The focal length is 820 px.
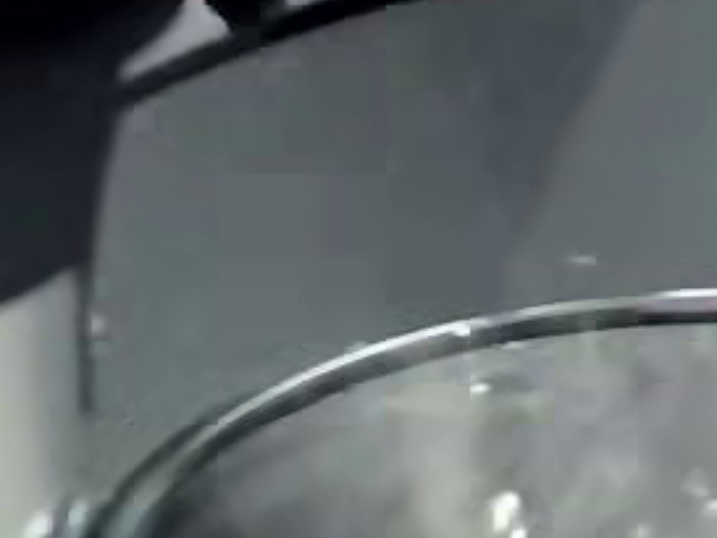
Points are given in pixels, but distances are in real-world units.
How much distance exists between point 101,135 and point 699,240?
113mm

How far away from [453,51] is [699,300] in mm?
72

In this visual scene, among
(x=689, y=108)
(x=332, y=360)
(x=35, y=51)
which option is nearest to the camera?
(x=35, y=51)

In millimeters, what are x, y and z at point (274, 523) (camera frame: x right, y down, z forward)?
(-20, 62, 214)

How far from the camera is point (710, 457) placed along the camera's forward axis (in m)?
0.199

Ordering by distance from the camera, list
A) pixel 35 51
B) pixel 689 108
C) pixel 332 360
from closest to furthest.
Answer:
pixel 35 51, pixel 689 108, pixel 332 360

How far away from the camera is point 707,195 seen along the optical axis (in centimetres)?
14.1

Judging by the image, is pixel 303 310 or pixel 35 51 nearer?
pixel 35 51

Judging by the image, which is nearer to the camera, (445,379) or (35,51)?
(35,51)

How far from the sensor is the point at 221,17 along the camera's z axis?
0.134 m

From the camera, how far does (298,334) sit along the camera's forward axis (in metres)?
0.174

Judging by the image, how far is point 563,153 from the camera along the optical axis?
13.9 cm

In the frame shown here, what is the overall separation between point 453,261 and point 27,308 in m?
0.090

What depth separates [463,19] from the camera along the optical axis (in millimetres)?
126

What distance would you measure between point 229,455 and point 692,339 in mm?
107

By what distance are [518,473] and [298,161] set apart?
0.364 feet

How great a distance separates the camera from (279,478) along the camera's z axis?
20.5cm

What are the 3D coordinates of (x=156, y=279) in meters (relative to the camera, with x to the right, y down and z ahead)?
(-0.038, 0.001, 0.166)

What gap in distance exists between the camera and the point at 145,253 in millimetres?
162

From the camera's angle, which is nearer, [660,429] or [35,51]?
[35,51]

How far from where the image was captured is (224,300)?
16.8cm

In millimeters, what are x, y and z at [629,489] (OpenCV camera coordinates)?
(71, 57, 216)

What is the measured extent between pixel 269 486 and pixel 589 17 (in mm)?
136
